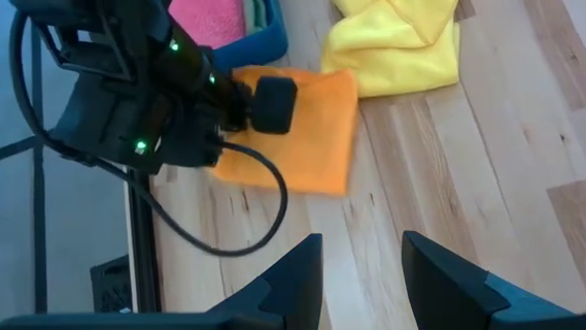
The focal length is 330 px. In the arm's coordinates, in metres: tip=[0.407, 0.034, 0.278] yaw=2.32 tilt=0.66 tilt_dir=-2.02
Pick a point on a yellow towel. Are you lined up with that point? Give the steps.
Yellow towel: pixel (393, 40)
Spot straight below the gripper: (409, 269)
Error right in the picture ≈ 0.002 m
Error up in the picture ≈ 0.259 m
Picture right, in the arm's axes = (cos(yaw), sin(yaw)) = (cos(2.32), sin(2.32)) = (-0.681, 0.732)
Picture up, in the arm's axes = (-sin(yaw), cos(yaw)) = (-0.732, -0.681)
Move = error right * picture right + error up * picture up = 0.002 * (-0.681, 0.732) + 0.259 * (-0.732, -0.681) = (-0.191, -0.175) m
Target = tip + move = (0.407, 0.034) + (-0.191, -0.175) = (0.216, -0.141) m
Length of the move = sqrt((-0.191)^2 + (-0.175)^2) = 0.259 m
Lined up (within 0.02 m)? 0.259 >= 0.02, so no
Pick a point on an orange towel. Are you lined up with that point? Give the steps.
Orange towel: pixel (309, 153)
Spot straight below the gripper: (409, 269)
Error right in the picture ≈ -0.109 m
Error up in the picture ≈ 0.138 m
Picture right, in the arm's axes = (cos(yaw), sin(yaw)) = (cos(2.32), sin(2.32)) = (-0.681, 0.732)
Picture up, in the arm's axes = (-sin(yaw), cos(yaw)) = (-0.732, -0.681)
Move = error right * picture right + error up * picture up = -0.109 * (-0.681, 0.732) + 0.138 * (-0.732, -0.681) = (-0.027, -0.174) m
Target = tip + move = (0.407, 0.034) + (-0.027, -0.174) = (0.380, -0.140) m
Length of the move = sqrt((-0.027)^2 + (-0.174)^2) = 0.176 m
Lined up (within 0.02 m)? 0.176 >= 0.02, so no
